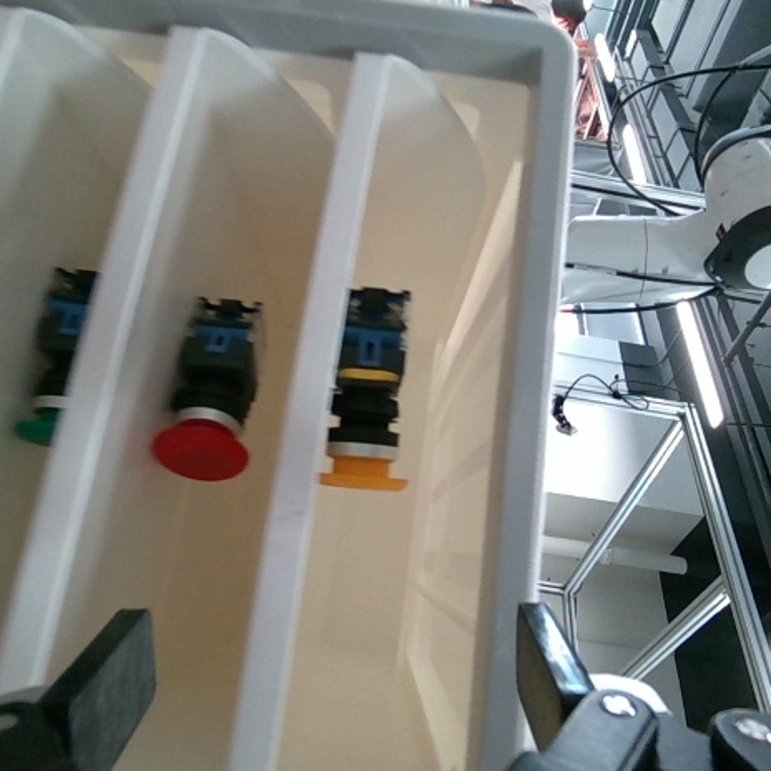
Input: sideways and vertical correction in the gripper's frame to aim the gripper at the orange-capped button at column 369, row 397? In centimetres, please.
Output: right by 0.7 / up by 4.8
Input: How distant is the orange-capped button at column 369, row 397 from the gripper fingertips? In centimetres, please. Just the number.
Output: 9.9
